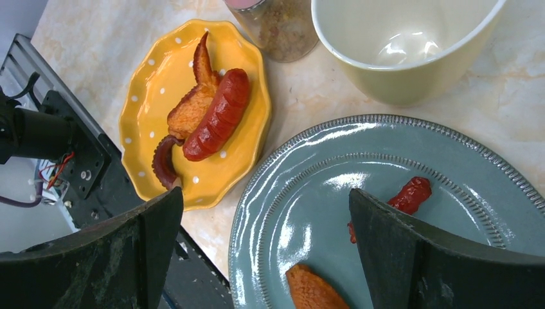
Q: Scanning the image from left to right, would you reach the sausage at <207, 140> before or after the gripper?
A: before
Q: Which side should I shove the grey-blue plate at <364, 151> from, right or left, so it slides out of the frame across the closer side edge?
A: left
